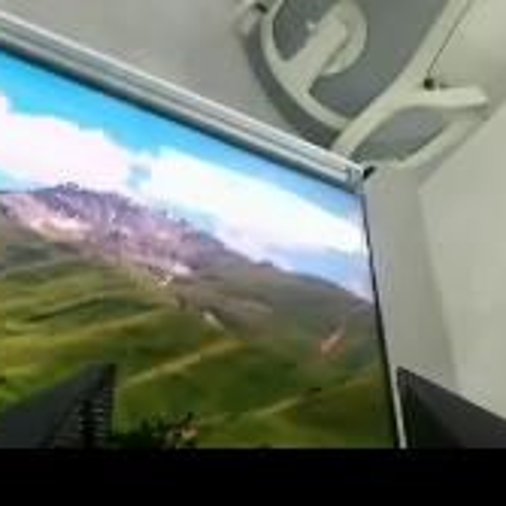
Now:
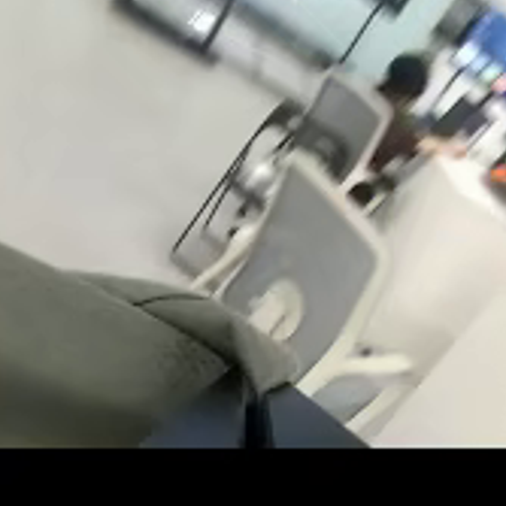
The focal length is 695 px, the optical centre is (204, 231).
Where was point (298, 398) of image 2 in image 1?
on the gripper
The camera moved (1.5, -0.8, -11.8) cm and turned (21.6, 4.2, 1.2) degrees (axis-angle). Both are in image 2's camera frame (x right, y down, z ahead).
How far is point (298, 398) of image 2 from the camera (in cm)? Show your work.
Match in image 1: it moves with the camera, so can't triangulate
Estimated depth ≈ 13.9 cm
